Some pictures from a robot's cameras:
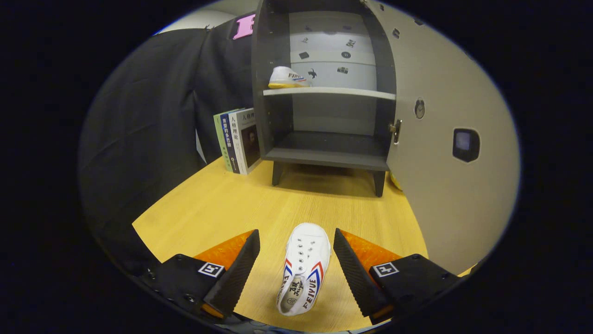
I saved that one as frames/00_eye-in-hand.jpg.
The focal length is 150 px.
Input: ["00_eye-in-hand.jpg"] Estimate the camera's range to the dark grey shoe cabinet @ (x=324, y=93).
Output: The distance between the lens and the dark grey shoe cabinet @ (x=324, y=93) is 28.9 centimeters.
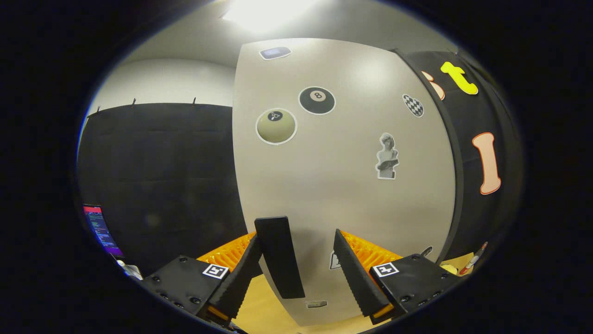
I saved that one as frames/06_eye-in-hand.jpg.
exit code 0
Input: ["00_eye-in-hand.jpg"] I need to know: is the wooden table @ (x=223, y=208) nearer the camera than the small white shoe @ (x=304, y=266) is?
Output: nope
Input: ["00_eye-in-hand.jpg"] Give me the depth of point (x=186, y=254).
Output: Measured from the camera, point (x=186, y=254) is 22.2 centimeters away.
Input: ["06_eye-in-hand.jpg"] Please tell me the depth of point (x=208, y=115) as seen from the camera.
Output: Point (x=208, y=115) is at a depth of 89.3 centimeters.
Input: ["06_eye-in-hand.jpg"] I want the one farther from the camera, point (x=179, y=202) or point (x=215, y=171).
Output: Of point (x=179, y=202) and point (x=215, y=171), the one with the larger depth is point (x=215, y=171).
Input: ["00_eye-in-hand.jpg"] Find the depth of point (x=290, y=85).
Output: The camera depth at point (x=290, y=85) is 30.7 centimeters.
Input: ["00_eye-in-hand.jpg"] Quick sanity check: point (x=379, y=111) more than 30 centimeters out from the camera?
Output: yep
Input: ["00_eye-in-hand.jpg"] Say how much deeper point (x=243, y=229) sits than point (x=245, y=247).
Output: The depth gap between point (x=245, y=247) and the farther point (x=243, y=229) is 20.8 centimeters.
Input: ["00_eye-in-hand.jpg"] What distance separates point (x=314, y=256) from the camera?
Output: The distance from the camera to point (x=314, y=256) is 21.2 centimeters.
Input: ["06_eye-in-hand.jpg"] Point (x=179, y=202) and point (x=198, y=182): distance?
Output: Taking depth into account, point (x=179, y=202) and point (x=198, y=182) are 19.3 centimeters apart.
